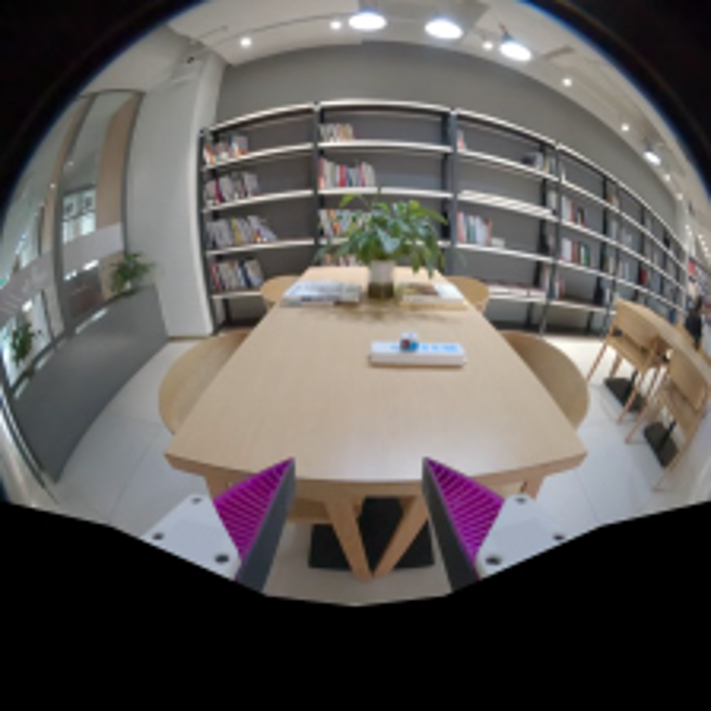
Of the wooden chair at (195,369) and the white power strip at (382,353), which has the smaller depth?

The white power strip.

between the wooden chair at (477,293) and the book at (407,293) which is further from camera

The wooden chair.

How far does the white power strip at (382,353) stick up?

About 30 mm.

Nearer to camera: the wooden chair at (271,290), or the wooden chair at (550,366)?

The wooden chair at (550,366).

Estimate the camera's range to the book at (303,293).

About 915 mm.

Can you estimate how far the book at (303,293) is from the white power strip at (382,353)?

About 473 mm.

